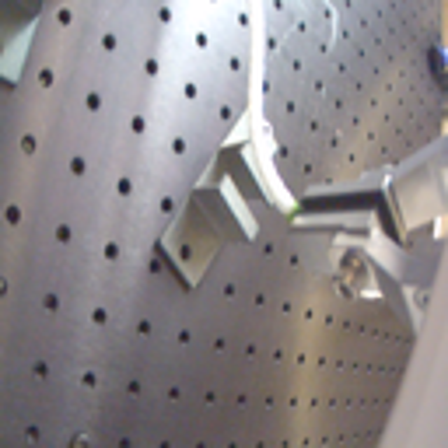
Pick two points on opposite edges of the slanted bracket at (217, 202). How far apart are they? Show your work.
Real size ≈ 3.7 cm
Edges: (194, 187), (258, 229)
Size in the image = sqrt((258 - 194)^2 + (229 - 187)^2) = 77 px
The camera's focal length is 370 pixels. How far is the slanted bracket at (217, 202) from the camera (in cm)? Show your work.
Distance from the camera = focal length * real size / size in the image = 370 * 3.7 / 77 = 17.8 cm
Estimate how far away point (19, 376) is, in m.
0.145
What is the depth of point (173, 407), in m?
0.194
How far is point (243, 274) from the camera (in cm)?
22.0
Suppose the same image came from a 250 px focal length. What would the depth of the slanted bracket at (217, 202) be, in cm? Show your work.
Distance from the camera = focal length * real size / size in the image = 250 * 3.7 / 77 = 12.0 cm
